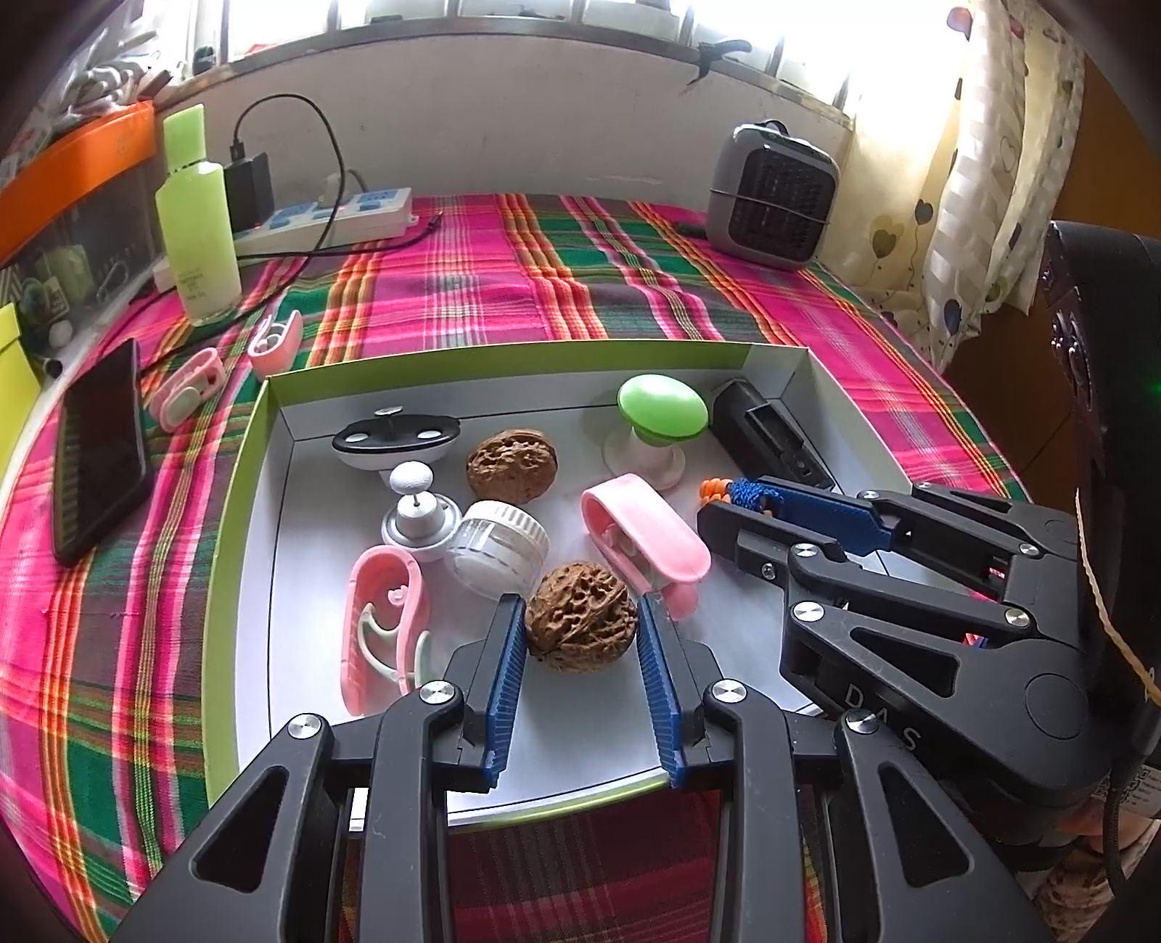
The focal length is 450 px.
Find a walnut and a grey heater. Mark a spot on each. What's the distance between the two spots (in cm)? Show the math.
Walnut: pixel (582, 614), depth ≈ 10.8 cm
Grey heater: pixel (771, 198), depth ≈ 29.9 cm
Offset in the image plane ≈ 32.8 cm
Depth offset = 29.9 - 10.8 = 19.1 cm
Straight-line distance = sqrt(offset in the image plane^2 + depth offset^2) = sqrt(32.8^2 + 19.1^2) = 38.0 cm
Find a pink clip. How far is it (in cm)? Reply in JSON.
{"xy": [630, 521], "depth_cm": 13.0}
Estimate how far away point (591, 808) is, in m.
0.071
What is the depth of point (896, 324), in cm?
52.7
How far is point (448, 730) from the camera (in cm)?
7.2
